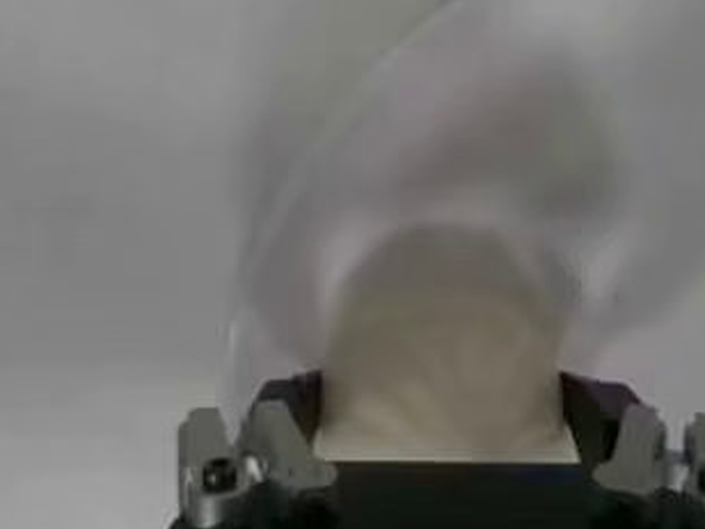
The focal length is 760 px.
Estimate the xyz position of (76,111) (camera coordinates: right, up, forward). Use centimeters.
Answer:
(-9.1, 5.1, 25.4)

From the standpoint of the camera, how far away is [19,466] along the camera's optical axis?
0.861ft

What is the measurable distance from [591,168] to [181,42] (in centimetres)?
13.9

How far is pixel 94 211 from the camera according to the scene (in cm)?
25.6

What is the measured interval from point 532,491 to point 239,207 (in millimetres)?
135

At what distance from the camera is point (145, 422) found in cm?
25.8

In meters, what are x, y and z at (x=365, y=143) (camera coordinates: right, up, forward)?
(0.004, 0.037, 0.232)

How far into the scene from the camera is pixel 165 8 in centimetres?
25.0

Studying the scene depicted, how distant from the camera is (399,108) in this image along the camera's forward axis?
0.230 meters

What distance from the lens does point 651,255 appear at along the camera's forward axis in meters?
0.238

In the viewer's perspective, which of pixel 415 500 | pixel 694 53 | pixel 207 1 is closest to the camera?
pixel 415 500

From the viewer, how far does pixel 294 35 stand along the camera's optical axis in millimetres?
247

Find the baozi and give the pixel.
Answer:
(445,340)

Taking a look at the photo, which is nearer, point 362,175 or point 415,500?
point 415,500

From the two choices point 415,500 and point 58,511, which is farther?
point 58,511

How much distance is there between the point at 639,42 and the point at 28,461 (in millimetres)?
240

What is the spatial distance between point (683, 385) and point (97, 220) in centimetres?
19.9

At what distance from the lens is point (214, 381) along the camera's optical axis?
0.839 feet
